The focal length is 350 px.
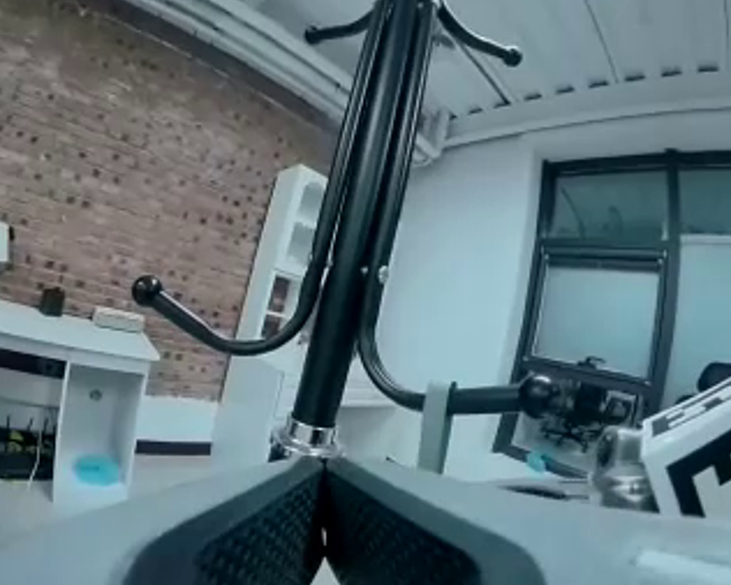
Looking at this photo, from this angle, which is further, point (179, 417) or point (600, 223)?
point (600, 223)

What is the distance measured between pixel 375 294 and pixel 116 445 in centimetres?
196.7

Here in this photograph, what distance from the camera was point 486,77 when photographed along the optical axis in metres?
2.214

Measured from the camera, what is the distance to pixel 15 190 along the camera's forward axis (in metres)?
1.182

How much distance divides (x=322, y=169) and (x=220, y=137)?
0.799 m

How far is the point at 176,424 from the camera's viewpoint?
75.09 inches

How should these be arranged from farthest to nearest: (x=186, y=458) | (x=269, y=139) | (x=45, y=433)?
(x=269, y=139) > (x=186, y=458) > (x=45, y=433)

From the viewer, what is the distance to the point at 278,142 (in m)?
2.208

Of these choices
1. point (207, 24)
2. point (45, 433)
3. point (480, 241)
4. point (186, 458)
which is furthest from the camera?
point (480, 241)

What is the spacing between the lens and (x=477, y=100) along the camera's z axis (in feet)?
8.187

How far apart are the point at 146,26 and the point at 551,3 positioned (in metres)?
2.277

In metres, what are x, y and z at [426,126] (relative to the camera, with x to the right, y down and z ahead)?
(0.545, -1.425, 2.838)

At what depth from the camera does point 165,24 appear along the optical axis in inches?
61.50

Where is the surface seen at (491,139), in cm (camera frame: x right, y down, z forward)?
(101.8, -120.6, 261.1)

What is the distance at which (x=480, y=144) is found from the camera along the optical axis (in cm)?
267.4

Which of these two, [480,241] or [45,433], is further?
[480,241]

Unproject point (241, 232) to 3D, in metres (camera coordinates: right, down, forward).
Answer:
(-0.777, -0.384, 2.096)

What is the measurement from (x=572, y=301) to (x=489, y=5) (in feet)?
6.460

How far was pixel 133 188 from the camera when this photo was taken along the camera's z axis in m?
1.607

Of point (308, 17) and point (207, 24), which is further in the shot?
point (308, 17)

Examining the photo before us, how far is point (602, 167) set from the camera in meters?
2.341

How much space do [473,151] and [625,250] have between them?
1366 mm

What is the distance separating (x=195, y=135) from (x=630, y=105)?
2727mm
